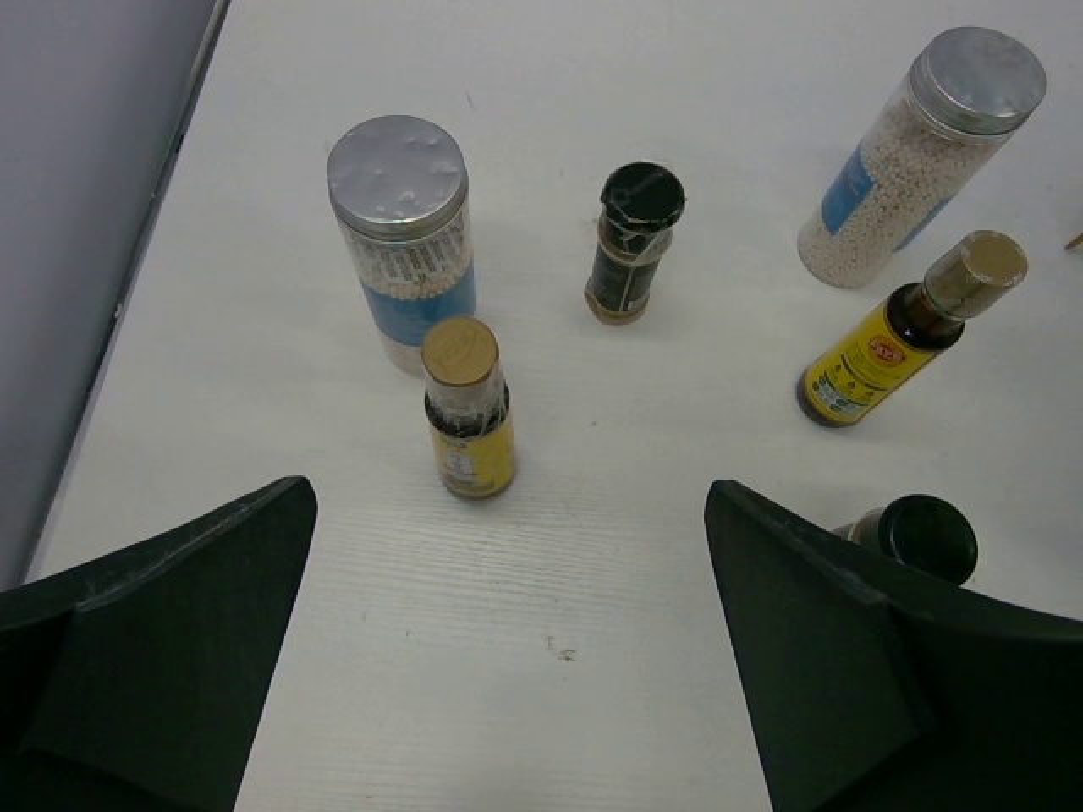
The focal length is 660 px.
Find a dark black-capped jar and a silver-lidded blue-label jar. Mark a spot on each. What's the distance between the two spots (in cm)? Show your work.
Dark black-capped jar: pixel (630, 237), depth ~ 32.7 cm
Silver-lidded blue-label jar: pixel (401, 237), depth ~ 26.9 cm
Offset across the image ~ 10.3 cm
Depth offset = 32.7 - 26.9 = 5.8 cm
Total distance = sqrt(offset across the image**2 + depth offset**2) = sqrt(10.3**2 + 5.8**2) = 11.8 cm
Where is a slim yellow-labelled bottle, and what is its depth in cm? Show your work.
Pixel: (469, 415)
Edges: (425, 414), (509, 402)
Size in the image = sqrt((509 - 425)**2 + (414 - 402)**2) = 85 px
Real size ~ 3.5 cm
Depth = focal length * real size / size in the image = 660 * 3.5 / 85 = 27.2 cm
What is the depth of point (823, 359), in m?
0.371
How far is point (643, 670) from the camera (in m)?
0.343
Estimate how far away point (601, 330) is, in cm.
41.2
